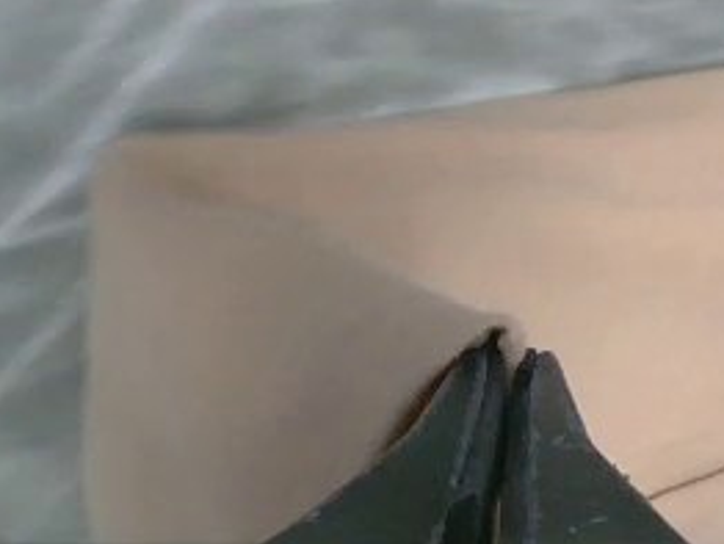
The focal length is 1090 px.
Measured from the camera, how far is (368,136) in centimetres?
25.9

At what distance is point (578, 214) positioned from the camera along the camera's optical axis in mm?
286

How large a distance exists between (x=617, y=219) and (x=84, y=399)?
14.2cm

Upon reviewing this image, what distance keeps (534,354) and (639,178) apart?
0.542 ft

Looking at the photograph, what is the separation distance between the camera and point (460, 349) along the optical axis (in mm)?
149

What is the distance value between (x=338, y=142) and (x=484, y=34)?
45 mm

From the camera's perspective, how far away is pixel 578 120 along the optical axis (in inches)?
10.98

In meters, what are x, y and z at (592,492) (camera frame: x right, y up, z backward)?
(0.020, -0.019, -0.092)

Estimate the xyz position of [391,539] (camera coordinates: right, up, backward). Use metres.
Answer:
(0.002, -0.020, -0.084)

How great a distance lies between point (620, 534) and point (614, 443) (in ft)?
0.787

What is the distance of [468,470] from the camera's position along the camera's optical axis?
0.099 meters

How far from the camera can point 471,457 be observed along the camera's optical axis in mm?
103

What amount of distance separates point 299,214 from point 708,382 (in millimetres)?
146

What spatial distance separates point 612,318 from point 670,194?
1.53 inches

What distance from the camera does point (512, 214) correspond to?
0.278 metres

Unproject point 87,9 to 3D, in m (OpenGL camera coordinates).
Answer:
(-0.055, 0.054, -0.232)

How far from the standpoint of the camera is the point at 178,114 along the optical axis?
245 millimetres

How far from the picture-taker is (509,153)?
10.76 inches
